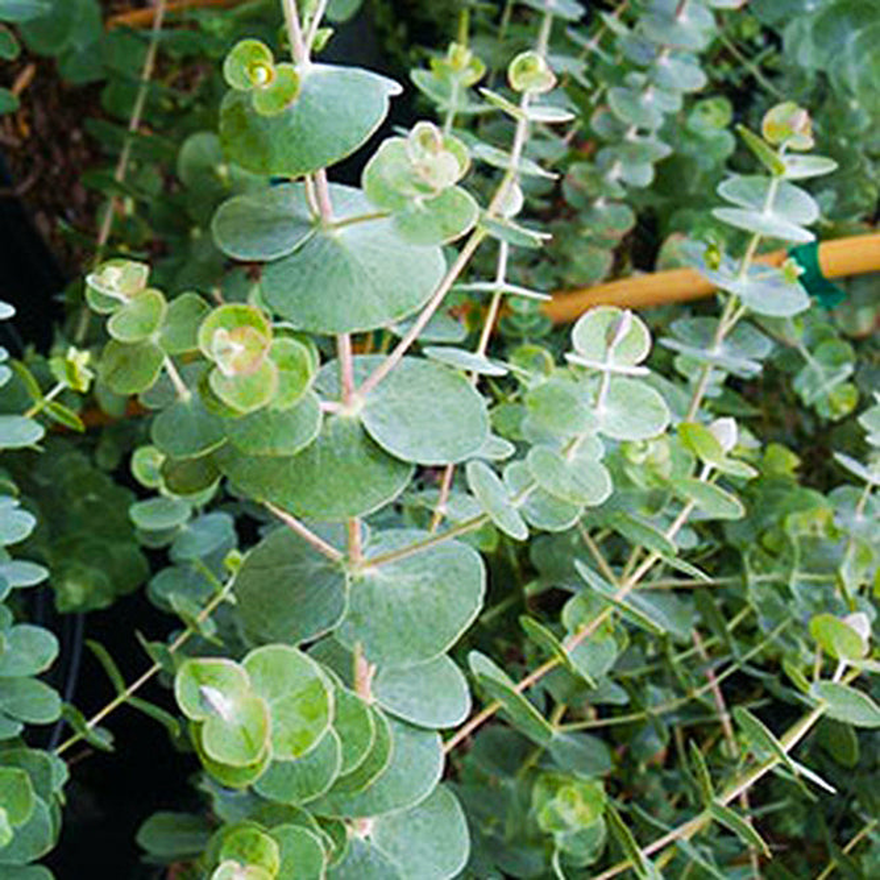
Prompt: Which of the thin branch at column 727, row 735 and the round green leaf at column 323, row 474 is at the greater distance from the camera?
Response: thin branch

Prompt: Judging from the image, how far is the thin branch at column 727, row 735 from the narrow green leaf at column 738, row 826, in cm? Just the number.
Response: 13.1

Prompt: Distance of the narrow green leaf at column 738, row 826 from the lens, in cm? Just the number.
Response: 52.6

Prompt: From this vantage point, how far off is point column 398, row 585, in cm? Just the number.
Response: 48.4

